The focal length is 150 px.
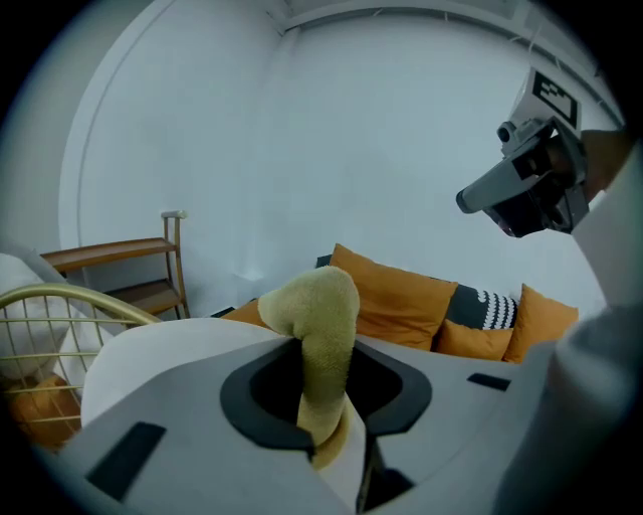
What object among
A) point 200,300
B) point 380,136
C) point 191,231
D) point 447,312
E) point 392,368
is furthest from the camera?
point 200,300

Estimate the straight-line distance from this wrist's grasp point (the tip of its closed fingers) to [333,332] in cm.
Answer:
3.2

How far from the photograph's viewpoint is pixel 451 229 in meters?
0.60

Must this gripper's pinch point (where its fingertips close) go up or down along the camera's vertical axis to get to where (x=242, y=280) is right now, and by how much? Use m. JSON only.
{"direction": "down", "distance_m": 0.116}

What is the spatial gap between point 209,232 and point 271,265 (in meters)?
0.47

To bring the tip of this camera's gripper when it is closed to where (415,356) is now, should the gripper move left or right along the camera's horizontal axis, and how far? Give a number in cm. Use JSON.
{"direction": "right", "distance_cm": 4.1}

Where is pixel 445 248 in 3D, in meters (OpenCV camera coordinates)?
(0.606, -0.037, 0.622)

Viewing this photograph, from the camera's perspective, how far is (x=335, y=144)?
2.377 ft

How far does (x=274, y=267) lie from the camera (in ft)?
3.31

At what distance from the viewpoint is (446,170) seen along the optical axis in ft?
1.81

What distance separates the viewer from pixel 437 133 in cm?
52.3

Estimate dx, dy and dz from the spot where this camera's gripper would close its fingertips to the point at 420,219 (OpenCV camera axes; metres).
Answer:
(0.469, -0.232, 0.538)

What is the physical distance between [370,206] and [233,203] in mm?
891

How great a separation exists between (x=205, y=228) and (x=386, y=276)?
40.83 inches

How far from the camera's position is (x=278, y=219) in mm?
931

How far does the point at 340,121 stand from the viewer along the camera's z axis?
26.99 inches

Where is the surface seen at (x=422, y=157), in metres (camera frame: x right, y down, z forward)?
(0.494, -0.487, 0.585)

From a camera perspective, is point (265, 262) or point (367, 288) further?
point (265, 262)

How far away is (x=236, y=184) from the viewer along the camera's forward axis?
0.92m

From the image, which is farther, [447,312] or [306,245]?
[306,245]

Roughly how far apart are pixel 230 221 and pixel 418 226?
1152 millimetres

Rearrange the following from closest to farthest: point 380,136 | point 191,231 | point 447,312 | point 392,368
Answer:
1. point 392,368
2. point 447,312
3. point 380,136
4. point 191,231

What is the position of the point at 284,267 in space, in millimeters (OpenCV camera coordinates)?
(-242, 69, 977)

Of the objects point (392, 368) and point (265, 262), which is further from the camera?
point (265, 262)

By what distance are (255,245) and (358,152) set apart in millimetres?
887

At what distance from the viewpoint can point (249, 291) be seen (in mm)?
1007

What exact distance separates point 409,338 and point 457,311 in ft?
0.89
